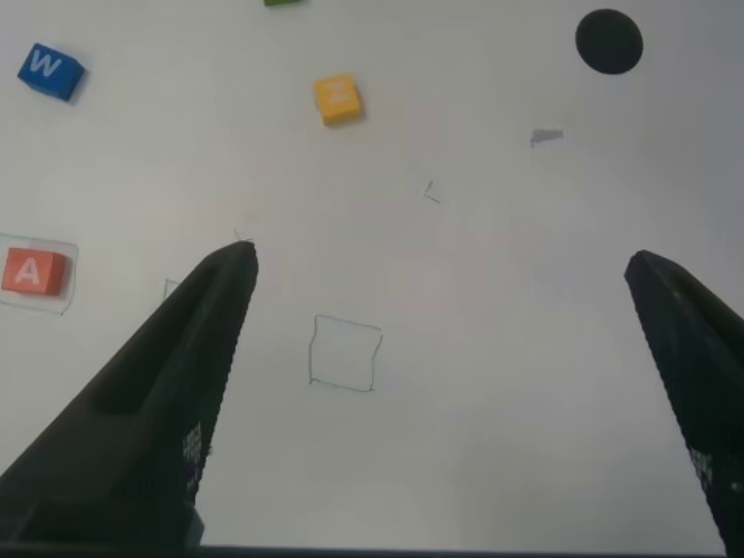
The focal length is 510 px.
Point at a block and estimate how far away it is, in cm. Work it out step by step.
Position in the image: (53, 72)
Endpoints: (42, 92), (61, 53)
Size in pixels = √((61 - 42)² + (92 - 53)²) = 43 px
Physical size ≈ 3.1 cm
Distance = focal length × physical size / size in pixels = 510 × 3.1 / 43 = 36.8 cm
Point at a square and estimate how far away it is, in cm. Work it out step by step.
Position in the image: (346, 341)
Endpoints: (338, 386), (349, 321)
Size in pixels = √((349 - 338)² + (386 - 321)²) = 66 px
Physical size ≈ 4.8 cm
Distance = focal length × physical size / size in pixels = 510 × 4.8 / 66 = 37.1 cm
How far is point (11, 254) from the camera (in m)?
0.339
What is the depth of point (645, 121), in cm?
41.3
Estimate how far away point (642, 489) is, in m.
0.378
